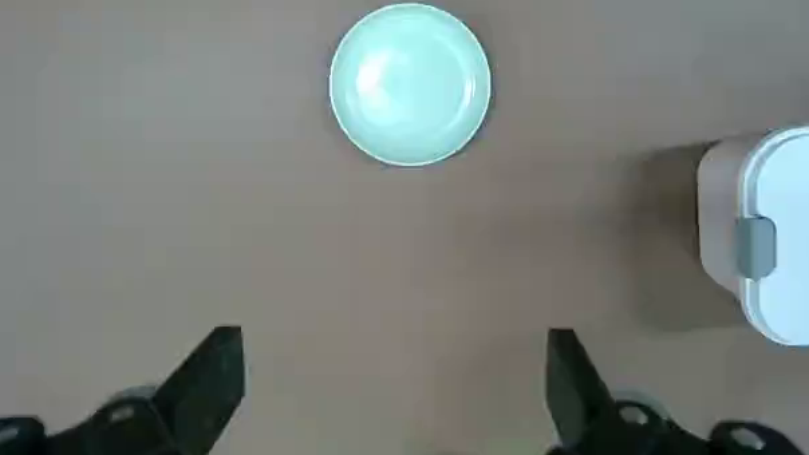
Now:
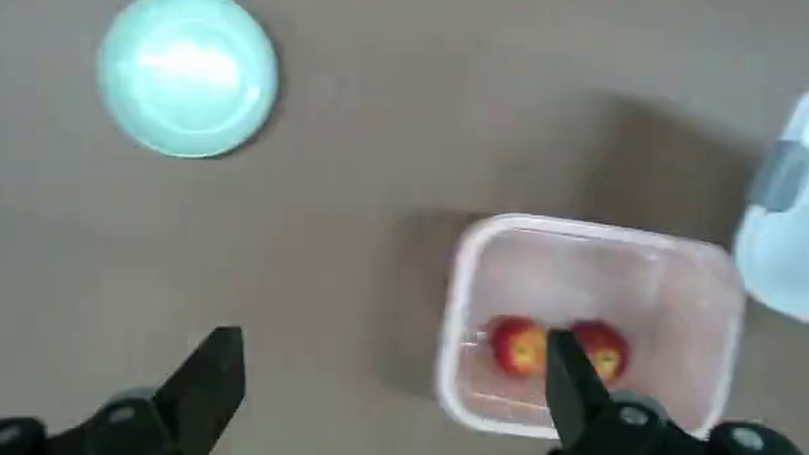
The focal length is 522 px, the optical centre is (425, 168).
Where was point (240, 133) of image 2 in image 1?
[463, 131]
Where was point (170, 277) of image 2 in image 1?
[424, 277]
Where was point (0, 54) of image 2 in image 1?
[238, 107]
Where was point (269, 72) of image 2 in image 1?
[483, 69]
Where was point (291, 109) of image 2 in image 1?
[504, 98]
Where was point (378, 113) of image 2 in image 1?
[586, 84]
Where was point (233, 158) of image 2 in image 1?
[460, 156]
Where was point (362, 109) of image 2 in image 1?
[570, 84]
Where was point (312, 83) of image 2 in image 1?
[519, 70]
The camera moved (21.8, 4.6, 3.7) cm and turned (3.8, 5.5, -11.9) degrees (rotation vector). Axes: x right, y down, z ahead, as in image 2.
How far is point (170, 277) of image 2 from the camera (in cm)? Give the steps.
In image 1: (424, 277)
Lens distortion: small
Corrected for the turn = (424, 277) rotated by (-3.8, -5.5, 11.9) degrees = (347, 306)
Parallax in x = 347 - 170 = 177 px
Pixels from centre = 347 - 425 = -78 px
Depth = (focal length · move right - pixels from centre · move ahead) / parallax = (522 · 21.8 - (-78) · 3.7) / 177 = (11379.6 - (-288.6)) / 177 = 11668.2 / 177 = 65.9 cm
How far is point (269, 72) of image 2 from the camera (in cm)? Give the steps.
In image 1: (483, 69)
Lens distortion: small
Corrected for the turn = (483, 69) rotated by (-3.8, -5.5, 11.9) degrees = (448, 114)
Parallax in x = 448 - 269 = 179 px
Pixels from centre = 448 - 425 = 23 px
Depth = (focal length · move right - pixels from centre · move ahead) / parallax = (522 · 21.8 - 23 · 3.7) / 179 = (11379.6 - 85.1) / 179 = 11294.5 / 179 = 63.1 cm
